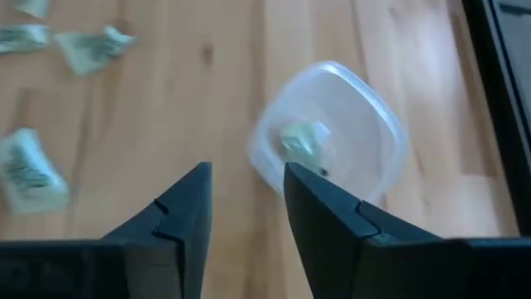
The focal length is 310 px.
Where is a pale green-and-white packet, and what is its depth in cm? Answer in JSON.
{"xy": [36, 189], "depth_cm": 17.7}
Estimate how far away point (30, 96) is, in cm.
20.2
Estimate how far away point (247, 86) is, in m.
0.241
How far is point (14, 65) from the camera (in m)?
0.206
